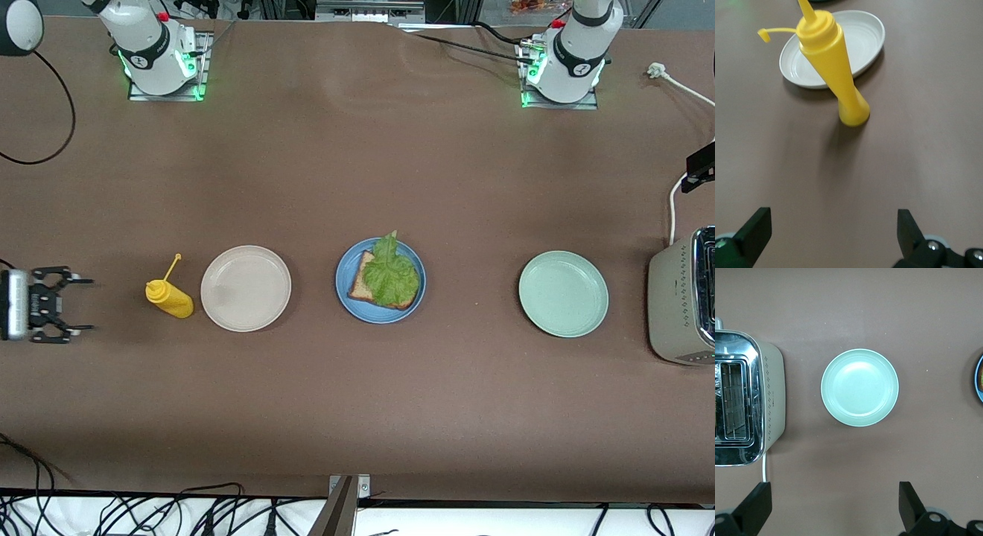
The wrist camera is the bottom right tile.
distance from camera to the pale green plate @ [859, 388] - 57 centimeters.
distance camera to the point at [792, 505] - 61 centimeters.
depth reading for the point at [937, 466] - 62 centimeters.
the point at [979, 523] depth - 10 centimeters.
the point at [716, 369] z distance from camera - 38 centimeters.
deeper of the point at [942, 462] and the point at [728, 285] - The point at [942, 462].
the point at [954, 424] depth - 60 centimeters.
